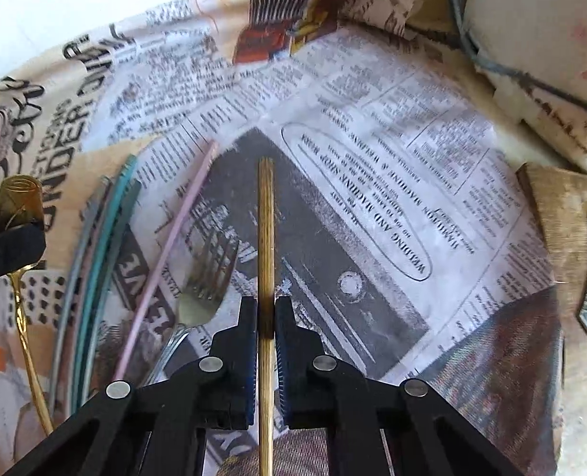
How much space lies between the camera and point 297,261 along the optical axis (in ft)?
0.540

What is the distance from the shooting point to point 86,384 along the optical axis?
0.463 ft

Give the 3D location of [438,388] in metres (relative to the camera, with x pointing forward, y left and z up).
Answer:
(0.134, -0.083, -0.083)

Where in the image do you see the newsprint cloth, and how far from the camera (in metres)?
(364, 76), 0.214 metres

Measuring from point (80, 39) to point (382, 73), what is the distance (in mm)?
317

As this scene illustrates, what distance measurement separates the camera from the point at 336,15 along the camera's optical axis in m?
0.253

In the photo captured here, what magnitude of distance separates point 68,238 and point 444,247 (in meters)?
0.267

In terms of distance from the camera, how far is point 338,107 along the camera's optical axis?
20.2cm

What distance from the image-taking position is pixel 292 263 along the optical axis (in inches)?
6.47

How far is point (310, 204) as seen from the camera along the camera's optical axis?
0.175 m

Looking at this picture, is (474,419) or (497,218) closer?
(474,419)

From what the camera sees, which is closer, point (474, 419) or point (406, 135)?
point (474, 419)

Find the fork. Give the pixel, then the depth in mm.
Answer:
(201, 295), 161 mm

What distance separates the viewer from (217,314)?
6.18 inches

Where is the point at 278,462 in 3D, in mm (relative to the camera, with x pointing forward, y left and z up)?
(126, 4, -122)

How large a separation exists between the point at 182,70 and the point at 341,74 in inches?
5.87

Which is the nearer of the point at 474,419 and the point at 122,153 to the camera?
the point at 474,419

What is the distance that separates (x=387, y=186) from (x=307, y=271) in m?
0.073

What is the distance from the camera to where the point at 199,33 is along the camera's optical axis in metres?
0.259
